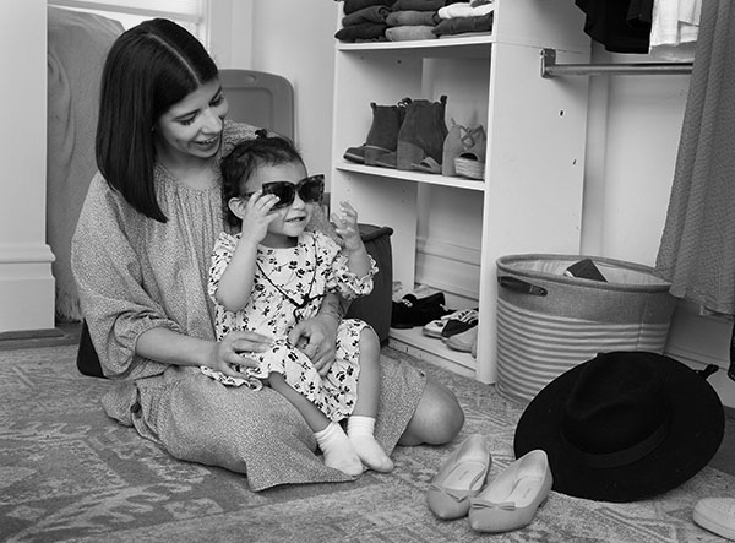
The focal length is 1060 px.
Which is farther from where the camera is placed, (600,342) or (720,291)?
(600,342)

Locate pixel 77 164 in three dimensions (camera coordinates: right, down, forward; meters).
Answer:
(-0.87, -0.32, 3.19)

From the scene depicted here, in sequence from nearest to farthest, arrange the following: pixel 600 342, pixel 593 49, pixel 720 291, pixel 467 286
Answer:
pixel 720 291 < pixel 600 342 < pixel 593 49 < pixel 467 286

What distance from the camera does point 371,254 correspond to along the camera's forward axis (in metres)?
2.83

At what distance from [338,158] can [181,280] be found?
1127mm

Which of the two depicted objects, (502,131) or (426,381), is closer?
(426,381)

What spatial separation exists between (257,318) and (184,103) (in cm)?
42

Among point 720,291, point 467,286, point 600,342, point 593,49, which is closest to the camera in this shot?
point 720,291

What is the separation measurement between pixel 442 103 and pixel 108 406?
1294 mm

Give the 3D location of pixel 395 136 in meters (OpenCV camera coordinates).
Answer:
(0.08, -0.38, 3.03)

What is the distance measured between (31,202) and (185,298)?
1.10 meters

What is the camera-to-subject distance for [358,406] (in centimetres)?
198

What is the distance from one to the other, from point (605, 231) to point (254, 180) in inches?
45.9

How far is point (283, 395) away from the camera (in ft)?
6.30

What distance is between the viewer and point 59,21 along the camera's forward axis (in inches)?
129

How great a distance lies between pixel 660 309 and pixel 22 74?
5.96ft

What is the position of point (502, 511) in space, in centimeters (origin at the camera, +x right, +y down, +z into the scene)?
(21, 38, 166)

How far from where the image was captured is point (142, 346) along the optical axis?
6.59 feet

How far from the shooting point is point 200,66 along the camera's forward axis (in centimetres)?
198

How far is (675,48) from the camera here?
83.4 inches

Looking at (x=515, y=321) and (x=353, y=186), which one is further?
(x=353, y=186)

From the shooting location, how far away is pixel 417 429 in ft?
6.81

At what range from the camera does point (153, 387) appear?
6.76ft
